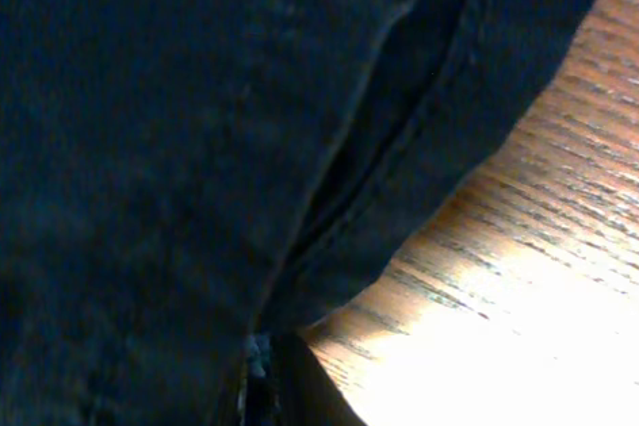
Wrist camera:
fingertips to the dark bluish cloth at (157, 129), forward component along the approach axis only? No need to be exact. Write numbers in words.
eleven millimetres

Before approaching the dark bluish cloth at (157, 129), how far must I move horizontally and vertically to be lined up? No need to be exact. Write numbers in words.
left by nineteen millimetres / up by forty-six millimetres

